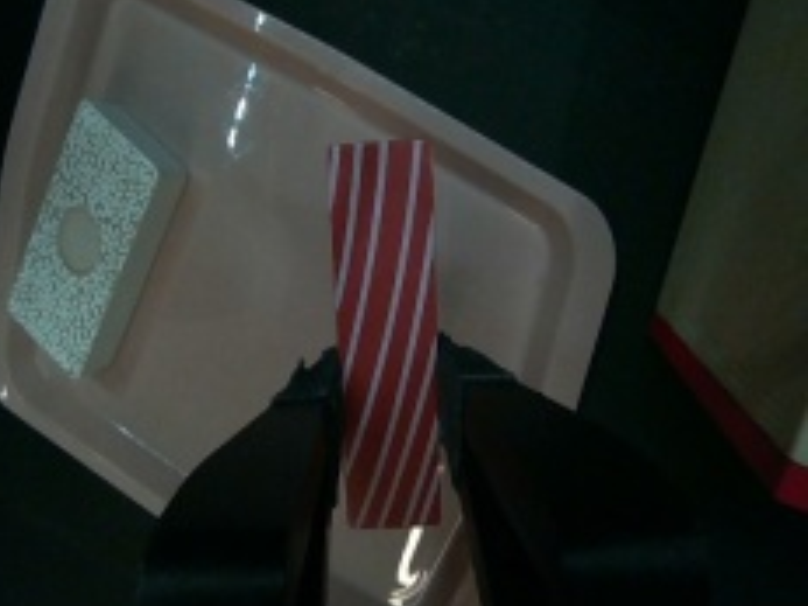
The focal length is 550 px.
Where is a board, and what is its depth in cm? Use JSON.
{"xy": [194, 71], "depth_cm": 20.6}
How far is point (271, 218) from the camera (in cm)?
20.4
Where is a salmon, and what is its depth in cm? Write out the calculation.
Pixel: (379, 327)
Opposite edges: (335, 337), (433, 335)
Apparent size = √((433 − 335)² + (337 − 335)²) = 98 px
Physical size ≈ 2.3 cm
Depth = focal length × physical size ÷ apparent size = 550 × 2.3 ÷ 98 = 12.9 cm
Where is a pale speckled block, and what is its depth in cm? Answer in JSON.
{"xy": [89, 222], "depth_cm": 19.6}
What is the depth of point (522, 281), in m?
0.188
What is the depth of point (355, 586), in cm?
20.9
